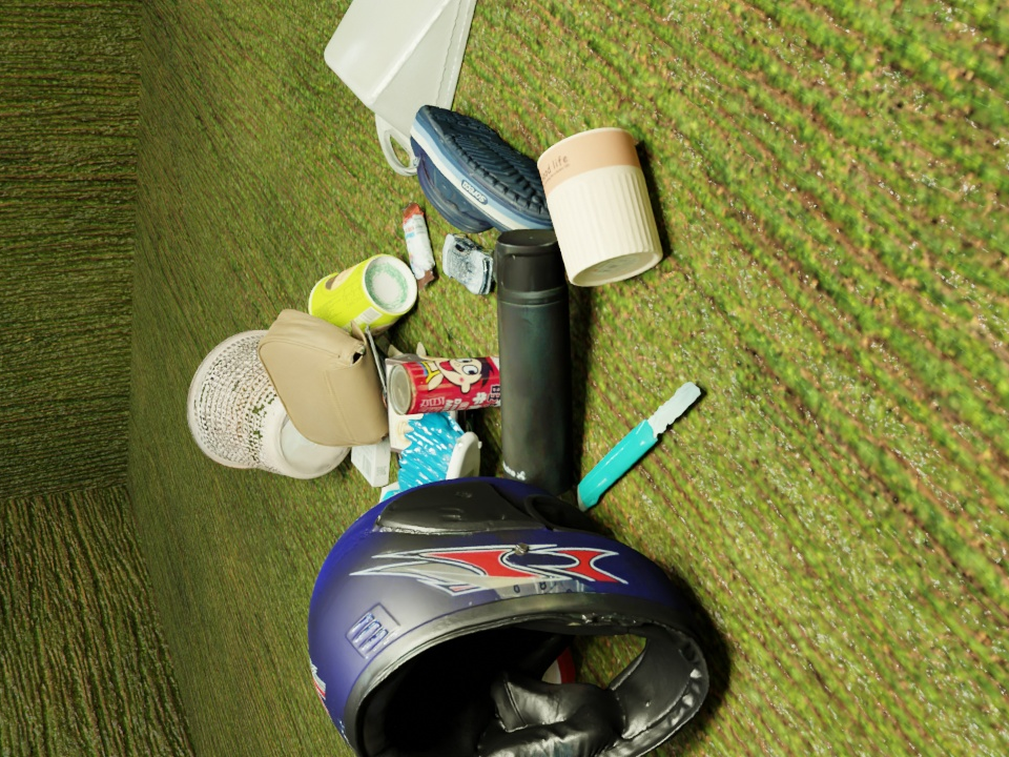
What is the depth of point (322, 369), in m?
1.167
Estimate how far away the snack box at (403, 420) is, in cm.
110.0
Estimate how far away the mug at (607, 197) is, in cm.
80.9
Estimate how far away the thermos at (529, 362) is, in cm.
89.1
